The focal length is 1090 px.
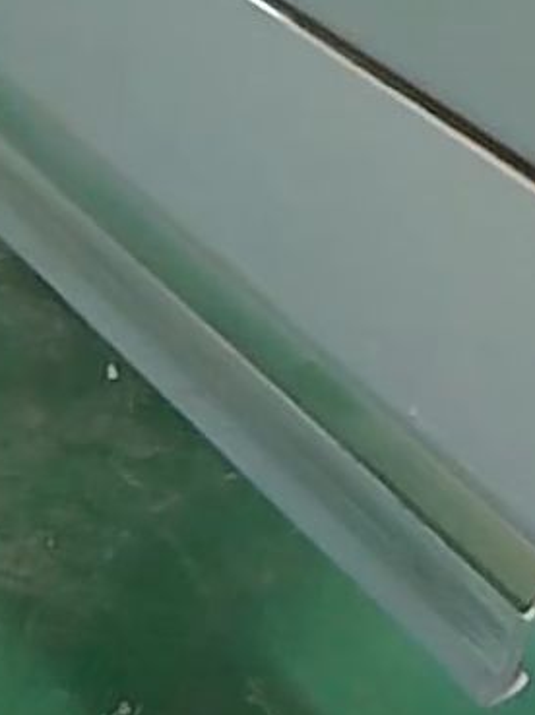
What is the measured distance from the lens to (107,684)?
639mm

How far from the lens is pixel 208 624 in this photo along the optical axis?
673 millimetres

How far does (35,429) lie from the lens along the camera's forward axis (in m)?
0.72

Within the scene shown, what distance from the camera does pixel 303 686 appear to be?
0.67 metres

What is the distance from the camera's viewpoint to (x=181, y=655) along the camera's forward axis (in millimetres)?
657

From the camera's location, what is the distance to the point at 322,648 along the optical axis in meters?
0.69

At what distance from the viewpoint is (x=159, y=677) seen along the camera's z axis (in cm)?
64.8

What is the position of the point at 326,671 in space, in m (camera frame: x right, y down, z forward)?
(0.036, 0.196, 0.679)

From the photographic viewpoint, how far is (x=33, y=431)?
28.29 inches

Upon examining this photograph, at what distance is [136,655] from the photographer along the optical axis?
65.2 centimetres
